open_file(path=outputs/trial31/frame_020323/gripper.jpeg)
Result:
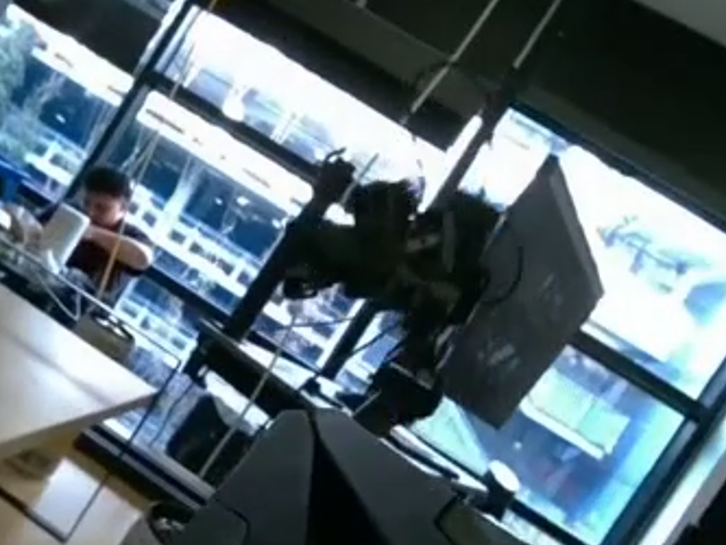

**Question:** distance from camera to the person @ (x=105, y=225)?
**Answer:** 2.47 m

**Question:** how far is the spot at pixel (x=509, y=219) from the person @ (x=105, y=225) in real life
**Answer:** 1.82 m

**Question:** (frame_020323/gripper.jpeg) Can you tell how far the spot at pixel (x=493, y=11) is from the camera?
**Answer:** 3.71 m

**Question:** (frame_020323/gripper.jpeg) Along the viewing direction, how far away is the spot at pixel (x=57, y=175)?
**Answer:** 3.35 m

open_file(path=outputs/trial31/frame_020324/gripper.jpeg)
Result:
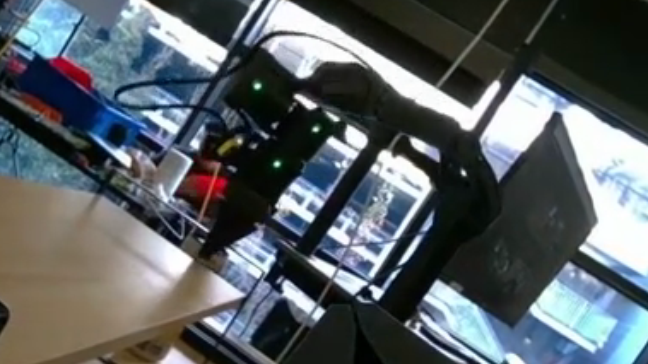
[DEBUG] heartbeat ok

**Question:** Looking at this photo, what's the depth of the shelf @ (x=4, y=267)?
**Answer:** 0.28 m

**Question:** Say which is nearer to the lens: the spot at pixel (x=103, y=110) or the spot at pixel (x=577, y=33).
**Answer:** The spot at pixel (x=103, y=110)

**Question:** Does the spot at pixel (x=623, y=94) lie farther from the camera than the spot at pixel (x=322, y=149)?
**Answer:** Yes

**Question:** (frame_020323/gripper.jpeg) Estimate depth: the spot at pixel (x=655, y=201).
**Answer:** 3.88 m

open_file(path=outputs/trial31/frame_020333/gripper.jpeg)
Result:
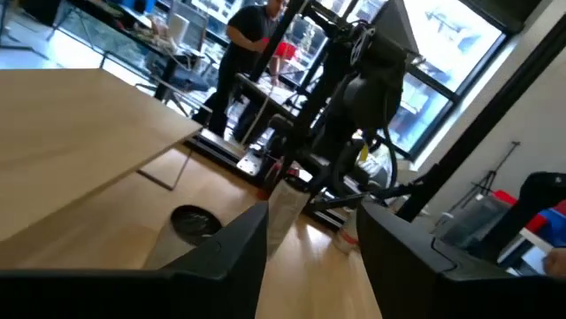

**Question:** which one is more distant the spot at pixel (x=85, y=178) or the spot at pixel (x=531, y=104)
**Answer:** The spot at pixel (x=531, y=104)

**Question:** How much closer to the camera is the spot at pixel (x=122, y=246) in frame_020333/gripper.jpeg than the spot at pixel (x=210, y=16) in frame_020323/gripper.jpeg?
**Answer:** 3.17 m

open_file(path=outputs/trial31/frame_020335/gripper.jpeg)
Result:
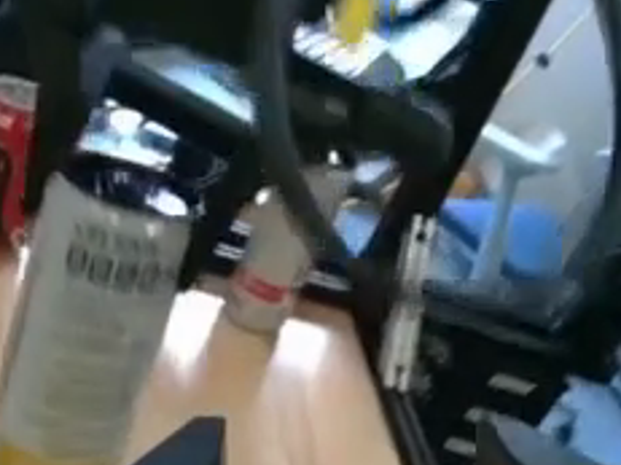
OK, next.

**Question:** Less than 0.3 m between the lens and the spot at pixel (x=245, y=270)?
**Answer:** No

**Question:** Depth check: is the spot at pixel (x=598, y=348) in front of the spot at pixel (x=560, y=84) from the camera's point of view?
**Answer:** Yes

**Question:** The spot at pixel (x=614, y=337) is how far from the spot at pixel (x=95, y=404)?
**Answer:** 0.67 m

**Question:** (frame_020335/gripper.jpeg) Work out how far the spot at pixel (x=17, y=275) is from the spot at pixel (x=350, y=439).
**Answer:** 0.27 m

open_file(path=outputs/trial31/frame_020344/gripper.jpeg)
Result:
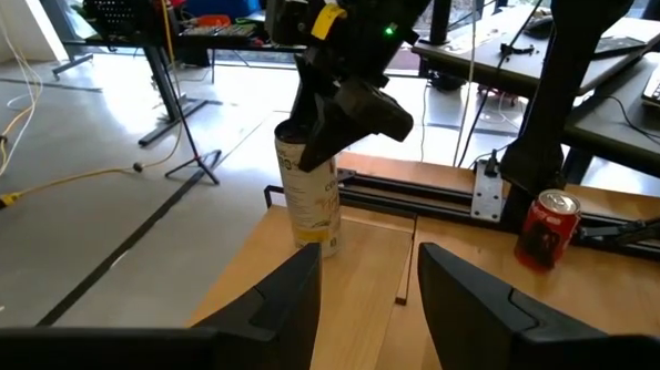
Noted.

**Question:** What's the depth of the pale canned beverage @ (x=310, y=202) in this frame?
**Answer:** 0.37 m

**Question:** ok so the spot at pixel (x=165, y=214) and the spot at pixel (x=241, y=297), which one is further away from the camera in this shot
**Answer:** The spot at pixel (x=165, y=214)

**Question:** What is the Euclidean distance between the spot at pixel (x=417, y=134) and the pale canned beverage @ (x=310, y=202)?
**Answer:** 2.33 m

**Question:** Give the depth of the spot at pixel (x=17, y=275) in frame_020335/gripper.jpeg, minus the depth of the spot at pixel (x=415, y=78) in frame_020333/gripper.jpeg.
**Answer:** -2.85 m

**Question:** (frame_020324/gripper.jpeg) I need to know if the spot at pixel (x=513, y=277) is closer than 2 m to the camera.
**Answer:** Yes

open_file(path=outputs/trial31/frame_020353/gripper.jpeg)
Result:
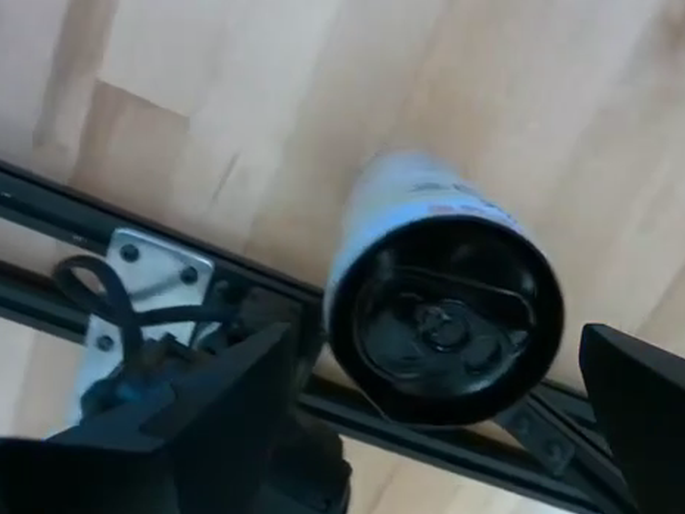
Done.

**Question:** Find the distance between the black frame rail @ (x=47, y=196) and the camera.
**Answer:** 0.25 m

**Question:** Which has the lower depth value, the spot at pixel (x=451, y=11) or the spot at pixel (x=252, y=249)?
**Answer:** The spot at pixel (x=451, y=11)

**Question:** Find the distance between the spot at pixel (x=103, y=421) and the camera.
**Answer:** 0.07 m

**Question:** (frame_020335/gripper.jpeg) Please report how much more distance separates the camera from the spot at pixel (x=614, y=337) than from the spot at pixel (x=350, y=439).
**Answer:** 0.24 m

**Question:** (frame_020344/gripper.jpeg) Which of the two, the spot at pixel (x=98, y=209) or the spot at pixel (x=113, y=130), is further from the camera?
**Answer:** The spot at pixel (x=113, y=130)

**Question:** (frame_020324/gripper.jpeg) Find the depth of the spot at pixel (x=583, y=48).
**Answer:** 3.60 m

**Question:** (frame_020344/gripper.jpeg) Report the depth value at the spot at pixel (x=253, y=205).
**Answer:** 2.00 m

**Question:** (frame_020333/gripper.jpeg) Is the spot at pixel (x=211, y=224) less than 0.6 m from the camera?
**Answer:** Yes

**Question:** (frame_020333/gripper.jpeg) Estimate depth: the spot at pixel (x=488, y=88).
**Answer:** 3.18 m

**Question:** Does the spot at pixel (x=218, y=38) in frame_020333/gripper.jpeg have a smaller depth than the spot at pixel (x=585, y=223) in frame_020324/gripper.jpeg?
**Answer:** No

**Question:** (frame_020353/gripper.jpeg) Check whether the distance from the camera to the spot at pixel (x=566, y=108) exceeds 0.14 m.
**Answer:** Yes

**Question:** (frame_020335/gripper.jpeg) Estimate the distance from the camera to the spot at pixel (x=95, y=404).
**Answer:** 0.32 m

